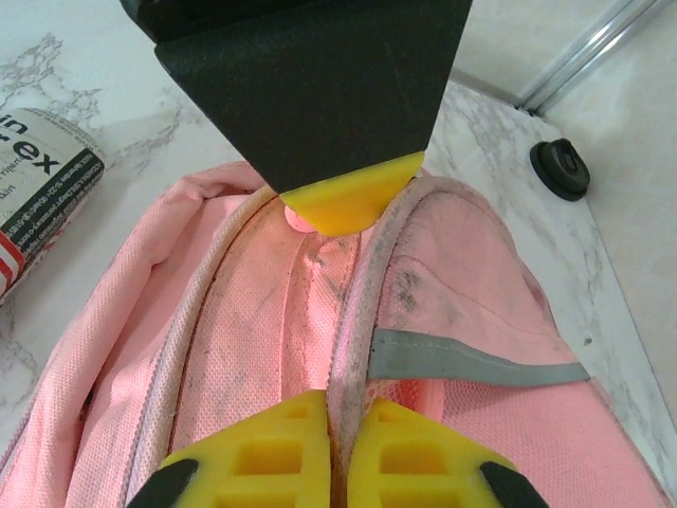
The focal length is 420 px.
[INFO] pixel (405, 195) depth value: 0.112 m
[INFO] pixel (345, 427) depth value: 0.074 m
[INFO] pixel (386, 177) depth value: 0.099 m
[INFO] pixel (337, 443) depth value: 0.075 m
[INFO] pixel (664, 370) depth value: 0.417 m
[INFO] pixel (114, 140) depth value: 0.286 m
